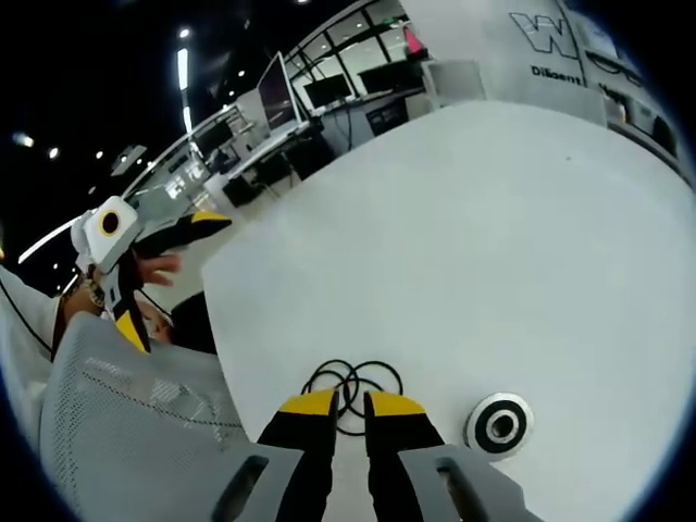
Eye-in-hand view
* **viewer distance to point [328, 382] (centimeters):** 16.6
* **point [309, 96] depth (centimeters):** 185.5
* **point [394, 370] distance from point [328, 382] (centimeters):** 5.2
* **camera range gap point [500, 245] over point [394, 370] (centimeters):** 3.3
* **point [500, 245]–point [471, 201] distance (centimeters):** 8.2
